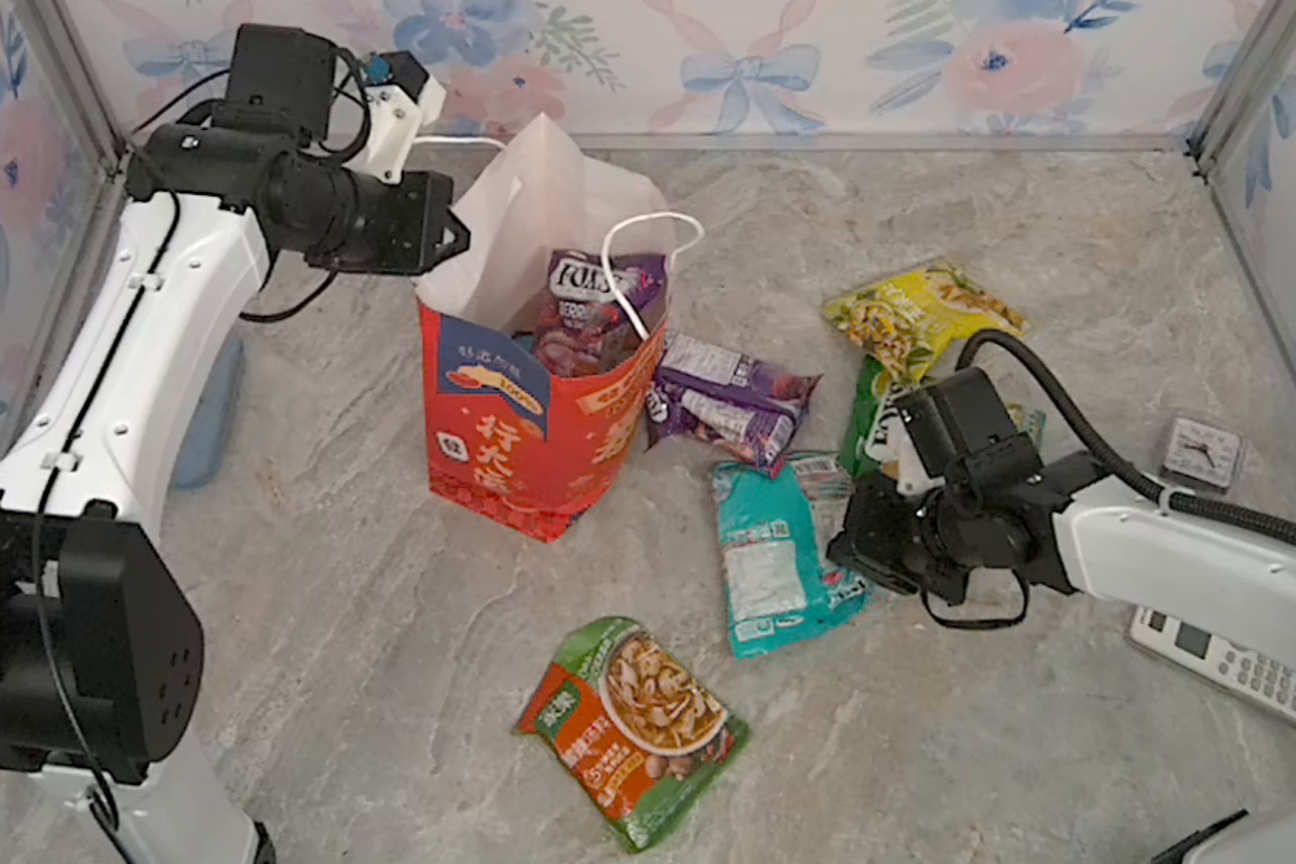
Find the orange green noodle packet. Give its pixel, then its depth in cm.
(646, 739), 83.9 cm
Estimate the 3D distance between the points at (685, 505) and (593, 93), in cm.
46.6
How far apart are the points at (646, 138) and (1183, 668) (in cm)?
71.1
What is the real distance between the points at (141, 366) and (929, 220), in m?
0.857
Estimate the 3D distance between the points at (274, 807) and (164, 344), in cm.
45.9
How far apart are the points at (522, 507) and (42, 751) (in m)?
0.494
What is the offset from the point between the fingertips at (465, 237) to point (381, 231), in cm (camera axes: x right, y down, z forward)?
-4.1, -0.2, -10.8
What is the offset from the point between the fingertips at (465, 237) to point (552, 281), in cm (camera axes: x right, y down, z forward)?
5.9, 3.3, 10.5
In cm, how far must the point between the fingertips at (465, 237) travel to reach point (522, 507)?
24.5
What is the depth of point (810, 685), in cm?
87.5
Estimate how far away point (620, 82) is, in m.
1.221
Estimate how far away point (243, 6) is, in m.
1.135
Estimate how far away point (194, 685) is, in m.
0.520
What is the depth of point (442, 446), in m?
0.891
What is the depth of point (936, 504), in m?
0.790
